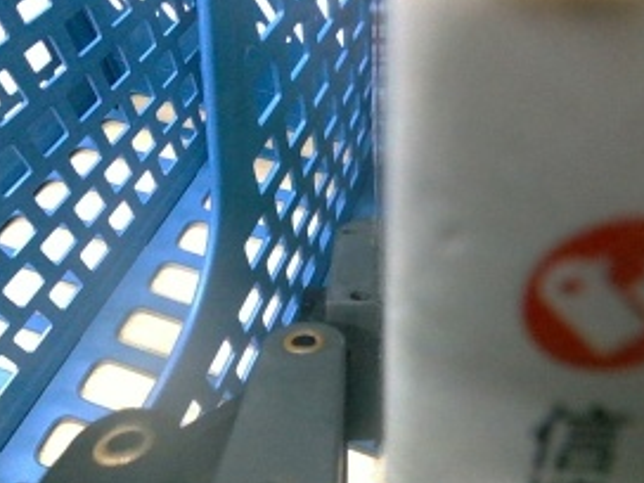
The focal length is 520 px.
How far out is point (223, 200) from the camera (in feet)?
0.382

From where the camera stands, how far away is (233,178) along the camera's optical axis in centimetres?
11.8

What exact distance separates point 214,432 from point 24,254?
0.140 m

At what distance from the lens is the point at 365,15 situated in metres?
0.180

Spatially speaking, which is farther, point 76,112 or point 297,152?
point 76,112

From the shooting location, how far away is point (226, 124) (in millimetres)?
108

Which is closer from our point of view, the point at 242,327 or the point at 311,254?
the point at 242,327

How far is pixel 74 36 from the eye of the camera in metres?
0.183

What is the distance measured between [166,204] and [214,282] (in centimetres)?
13.6

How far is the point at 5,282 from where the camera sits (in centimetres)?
17.5

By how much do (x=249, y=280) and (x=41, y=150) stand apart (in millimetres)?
89

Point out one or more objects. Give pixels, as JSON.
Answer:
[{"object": "white box", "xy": [607, 240]}]

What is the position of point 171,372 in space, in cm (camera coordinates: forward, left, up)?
(10.3, 2.9, -2.5)

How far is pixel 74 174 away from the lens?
19.0 centimetres

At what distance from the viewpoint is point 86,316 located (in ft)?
0.713

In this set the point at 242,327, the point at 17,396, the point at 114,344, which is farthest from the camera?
the point at 114,344

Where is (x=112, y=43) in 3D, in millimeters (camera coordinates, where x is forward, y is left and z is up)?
(190, 74, 71)

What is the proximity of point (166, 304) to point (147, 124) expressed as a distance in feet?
0.249
